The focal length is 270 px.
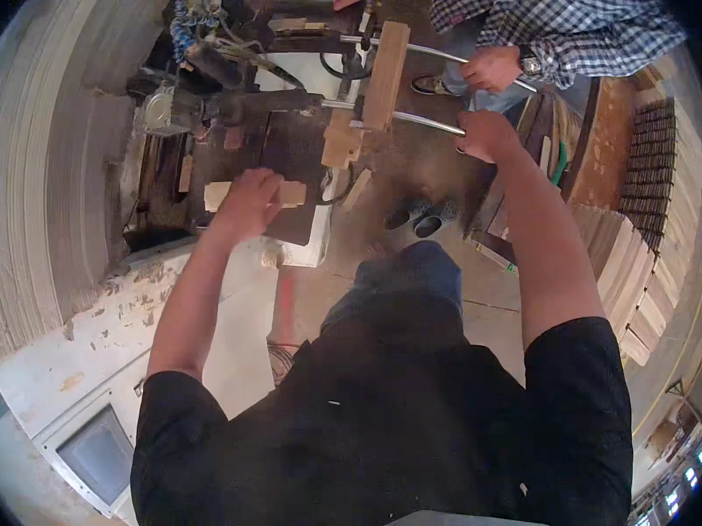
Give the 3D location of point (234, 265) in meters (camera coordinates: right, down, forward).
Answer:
(-0.410, 0.010, 0.893)

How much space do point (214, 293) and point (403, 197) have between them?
1024 millimetres

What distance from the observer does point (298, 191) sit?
0.515 meters

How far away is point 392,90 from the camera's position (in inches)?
16.07

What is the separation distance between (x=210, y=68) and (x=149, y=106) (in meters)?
0.132

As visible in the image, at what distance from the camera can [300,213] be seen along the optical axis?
52.8 cm

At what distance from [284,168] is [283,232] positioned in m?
0.131

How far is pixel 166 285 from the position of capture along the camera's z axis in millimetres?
503

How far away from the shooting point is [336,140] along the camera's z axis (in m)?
0.474

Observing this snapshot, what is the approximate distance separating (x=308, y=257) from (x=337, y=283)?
1.044ft

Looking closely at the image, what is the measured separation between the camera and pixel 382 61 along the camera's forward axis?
0.385 m

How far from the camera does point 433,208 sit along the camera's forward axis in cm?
122.2

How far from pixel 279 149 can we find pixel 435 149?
96.5 cm

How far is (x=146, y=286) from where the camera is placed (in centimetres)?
43.4

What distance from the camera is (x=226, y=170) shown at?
0.524 metres

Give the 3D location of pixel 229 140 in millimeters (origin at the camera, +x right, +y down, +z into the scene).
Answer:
(-265, -272, 507)

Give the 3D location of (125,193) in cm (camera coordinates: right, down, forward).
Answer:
(-123.3, -38.8, 106.0)
